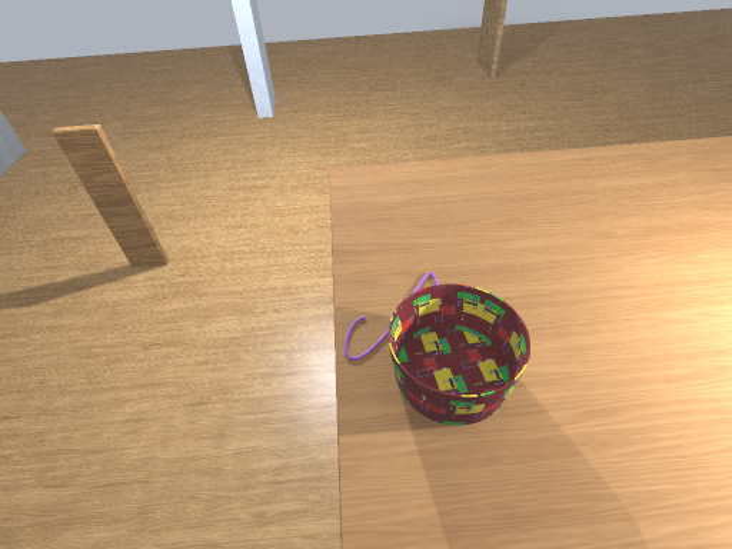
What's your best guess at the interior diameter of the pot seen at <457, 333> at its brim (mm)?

168 millimeters

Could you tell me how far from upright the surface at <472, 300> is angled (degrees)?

6°

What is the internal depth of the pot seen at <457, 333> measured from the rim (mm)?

84 millimeters

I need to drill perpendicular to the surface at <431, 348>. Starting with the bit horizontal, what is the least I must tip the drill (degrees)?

90°

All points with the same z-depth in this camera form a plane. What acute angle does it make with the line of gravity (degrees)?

44°

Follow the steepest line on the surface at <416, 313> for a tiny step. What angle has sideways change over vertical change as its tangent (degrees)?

7°

